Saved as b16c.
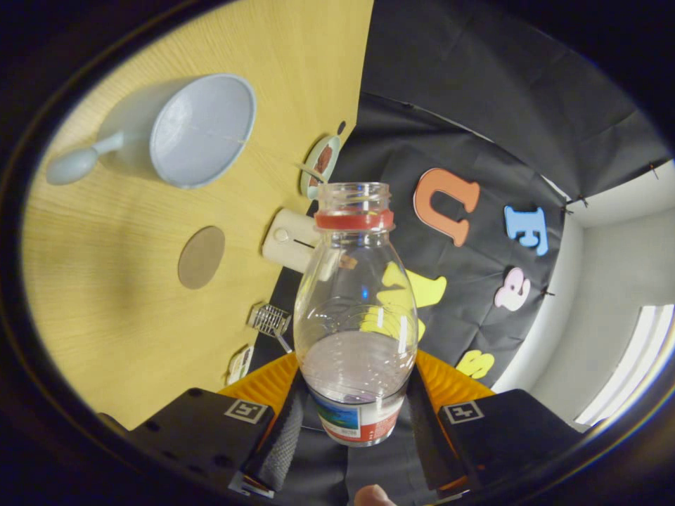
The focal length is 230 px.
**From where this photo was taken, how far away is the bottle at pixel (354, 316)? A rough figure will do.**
9 centimeters

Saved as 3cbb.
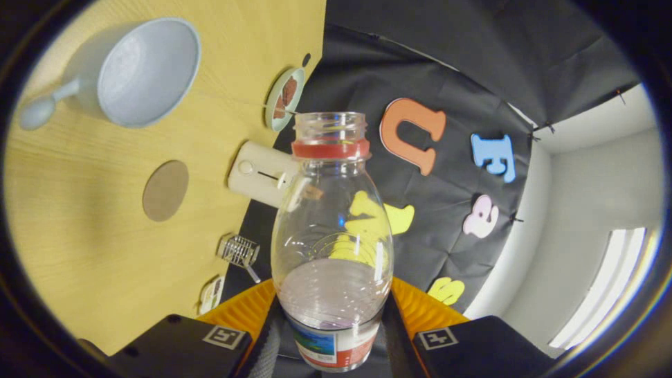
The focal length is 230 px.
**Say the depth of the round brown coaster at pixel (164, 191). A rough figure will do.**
29 centimeters

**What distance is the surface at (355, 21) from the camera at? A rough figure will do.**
76 centimeters

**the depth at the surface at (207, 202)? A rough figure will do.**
46 centimeters

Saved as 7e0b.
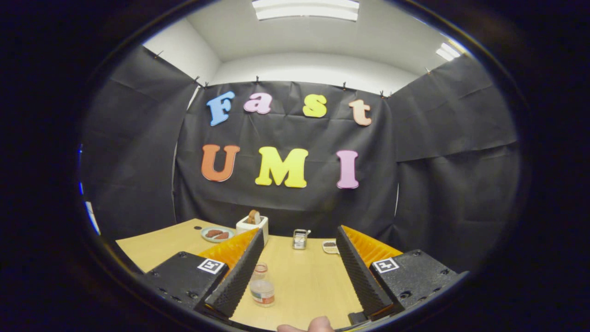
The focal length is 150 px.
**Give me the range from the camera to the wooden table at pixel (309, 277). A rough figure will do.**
43 centimeters

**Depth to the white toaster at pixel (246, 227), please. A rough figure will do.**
60 centimeters

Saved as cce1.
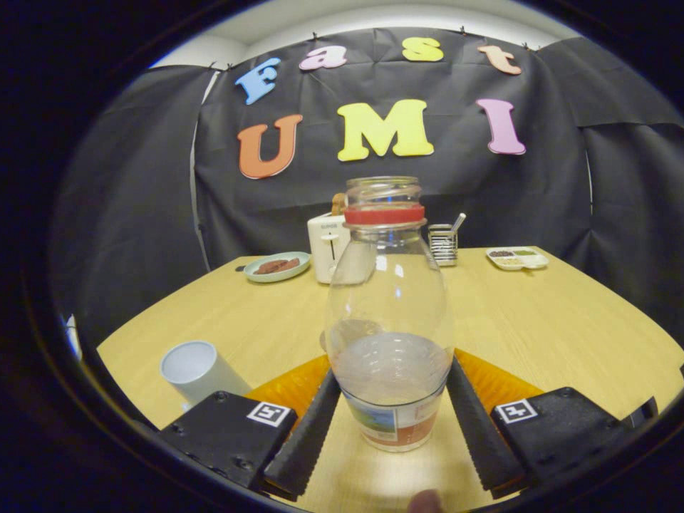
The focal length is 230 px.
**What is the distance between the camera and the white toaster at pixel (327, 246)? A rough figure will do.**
50 centimeters

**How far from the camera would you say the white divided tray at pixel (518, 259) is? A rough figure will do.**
44 centimeters

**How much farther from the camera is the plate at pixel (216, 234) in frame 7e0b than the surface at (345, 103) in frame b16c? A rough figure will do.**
11 centimeters

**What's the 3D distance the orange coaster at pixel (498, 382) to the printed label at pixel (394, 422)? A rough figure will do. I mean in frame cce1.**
6 centimeters

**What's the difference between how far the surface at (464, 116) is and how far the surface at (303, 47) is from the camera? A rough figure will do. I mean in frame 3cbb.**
40 centimeters

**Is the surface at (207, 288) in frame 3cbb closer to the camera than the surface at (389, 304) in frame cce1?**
nope

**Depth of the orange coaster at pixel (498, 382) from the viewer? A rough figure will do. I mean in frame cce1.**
8 centimeters

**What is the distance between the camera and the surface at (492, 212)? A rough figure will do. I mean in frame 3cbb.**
106 centimeters

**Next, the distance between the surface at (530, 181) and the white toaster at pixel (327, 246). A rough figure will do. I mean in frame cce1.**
76 centimeters

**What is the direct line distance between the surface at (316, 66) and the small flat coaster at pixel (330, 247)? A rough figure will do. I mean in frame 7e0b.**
194 centimeters

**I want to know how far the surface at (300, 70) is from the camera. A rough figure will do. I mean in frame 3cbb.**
59 centimeters

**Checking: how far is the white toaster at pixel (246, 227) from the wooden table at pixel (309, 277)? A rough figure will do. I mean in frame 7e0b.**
37 centimeters

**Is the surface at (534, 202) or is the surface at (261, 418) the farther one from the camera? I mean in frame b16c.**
the surface at (534, 202)

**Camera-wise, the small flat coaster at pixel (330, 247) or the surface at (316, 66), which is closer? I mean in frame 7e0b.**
the small flat coaster at pixel (330, 247)

